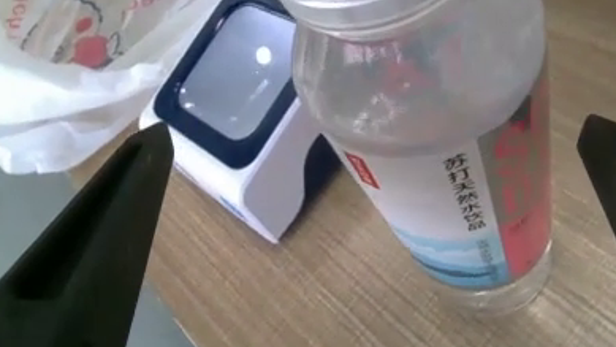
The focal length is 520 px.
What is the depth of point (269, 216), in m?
0.262
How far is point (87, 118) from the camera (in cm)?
36.4
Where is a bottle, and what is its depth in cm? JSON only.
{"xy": [420, 80], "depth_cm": 9.5}
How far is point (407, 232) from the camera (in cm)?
15.0
